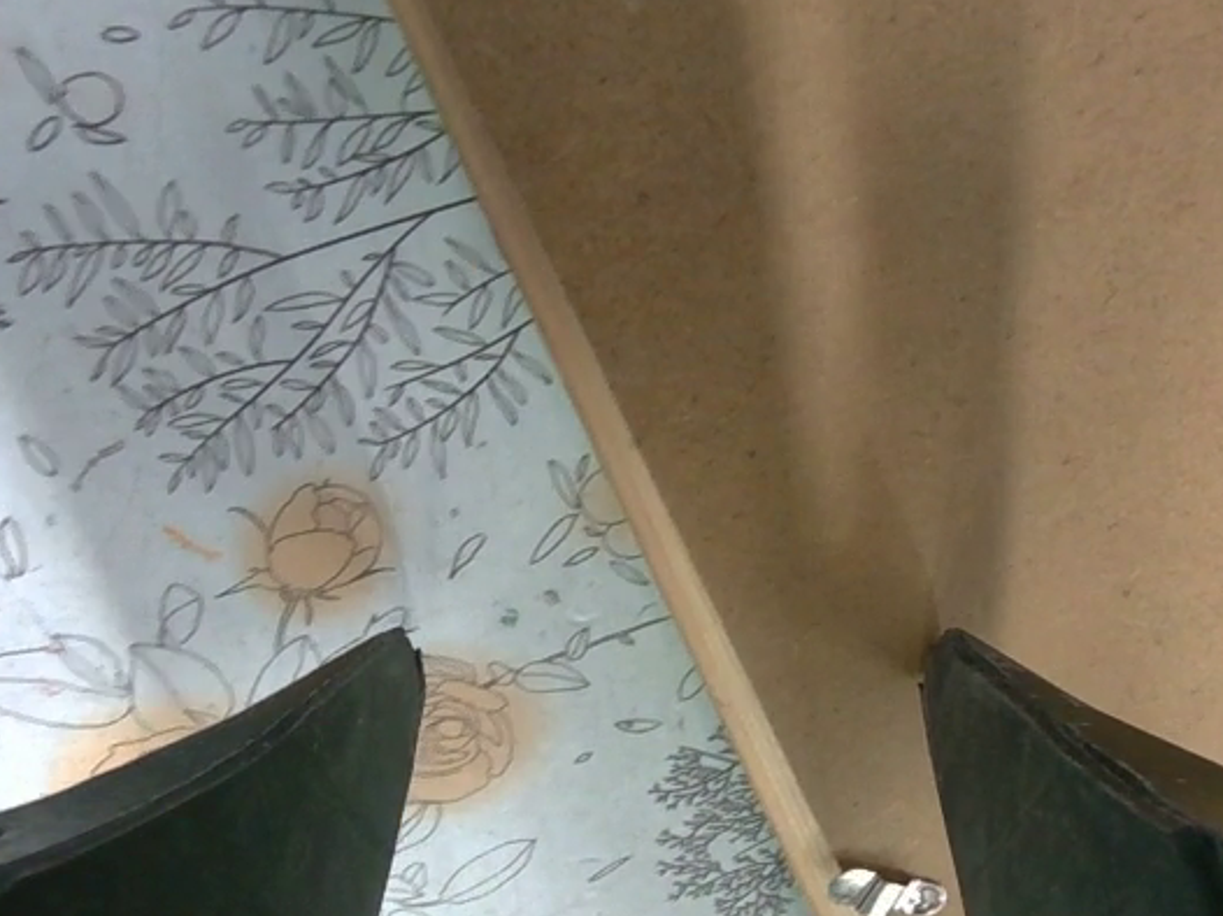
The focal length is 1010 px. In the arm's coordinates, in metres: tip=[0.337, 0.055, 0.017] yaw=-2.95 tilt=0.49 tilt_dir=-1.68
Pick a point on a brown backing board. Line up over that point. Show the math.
Brown backing board: pixel (1103, 270)
Going straight down, the gripper lands at: (651, 602)
Gap right in the image ≈ 0.063 m
Gap up in the image ≈ 0.054 m
Image right, in the arm's axes = (cos(yaw), sin(yaw)) = (cos(-2.95), sin(-2.95)) = (-0.982, -0.190)
Image up, in the arm's axes = (-sin(yaw), cos(yaw)) = (0.190, -0.982)
Move = gap right * image right + gap up * image up = 0.063 * (-0.982, -0.190) + 0.054 * (0.190, -0.982) = (-0.052, -0.065) m
Target = tip + move = (0.337, 0.055) + (-0.052, -0.065) = (0.285, -0.010) m
Distance to move = sqrt((-0.052)^2 + (-0.065)^2) = 0.083 m
Lined up before moving (within 0.02 m)? 0.083 >= 0.02, so no
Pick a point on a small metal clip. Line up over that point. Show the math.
Small metal clip: pixel (884, 898)
Going straight down, the gripper lands at: (651, 602)
Gap right in the image ≈ 0.035 m
Gap up in the image ≈ -0.049 m
Image right, in the arm's axes = (cos(yaw), sin(yaw)) = (cos(-2.95), sin(-2.95)) = (-0.982, -0.190)
Image up, in the arm's axes = (-sin(yaw), cos(yaw)) = (0.190, -0.982)
Move = gap right * image right + gap up * image up = 0.035 * (-0.982, -0.190) + (-0.049) * (0.190, -0.982) = (-0.044, 0.041) m
Target = tip + move = (0.337, 0.055) + (-0.044, 0.041) = (0.293, 0.096) m
Distance to move = sqrt((-0.044)^2 + 0.041^2) = 0.060 m
Lined up before moving (within 0.02 m)? 0.060 >= 0.02, so no
